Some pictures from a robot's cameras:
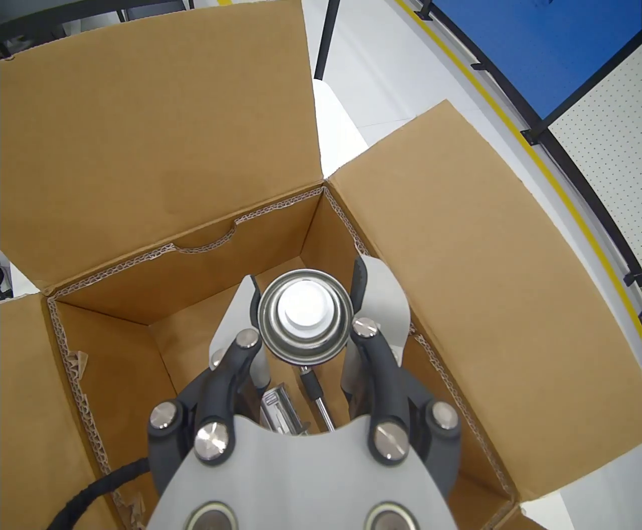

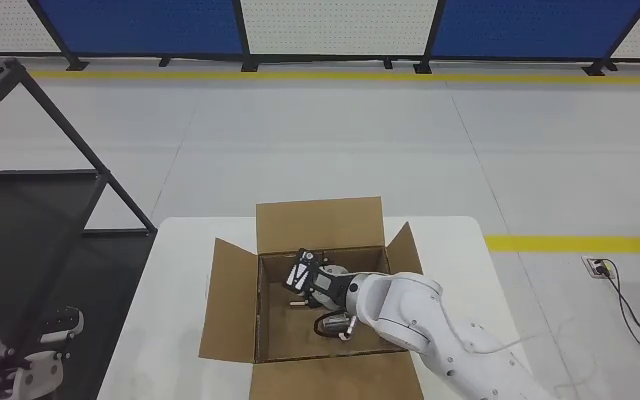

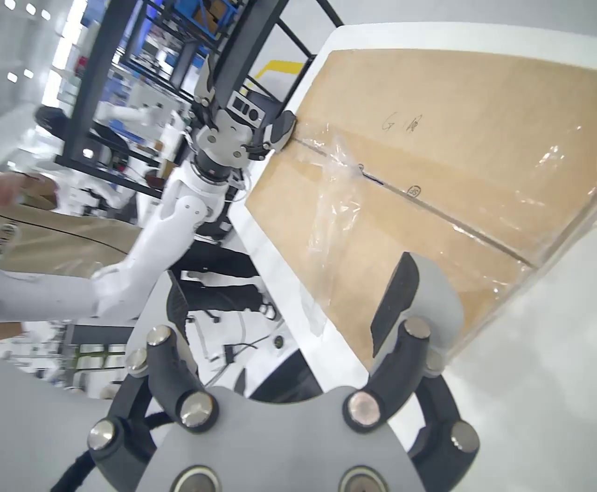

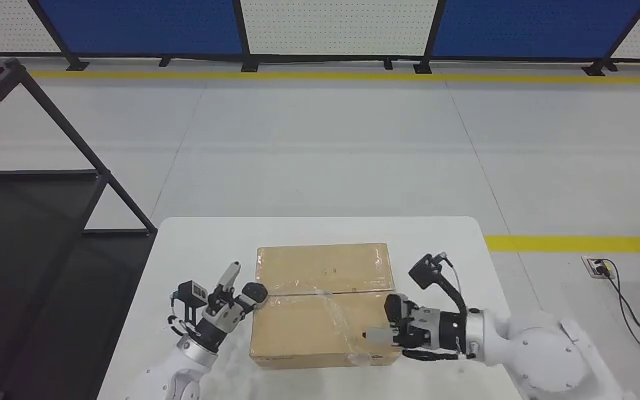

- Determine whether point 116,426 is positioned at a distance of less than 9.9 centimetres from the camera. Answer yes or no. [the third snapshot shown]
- yes
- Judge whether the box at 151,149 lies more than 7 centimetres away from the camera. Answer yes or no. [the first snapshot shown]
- yes
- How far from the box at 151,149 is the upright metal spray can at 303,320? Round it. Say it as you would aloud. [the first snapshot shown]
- fourteen centimetres
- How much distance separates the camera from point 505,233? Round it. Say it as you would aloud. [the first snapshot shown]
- eighteen centimetres
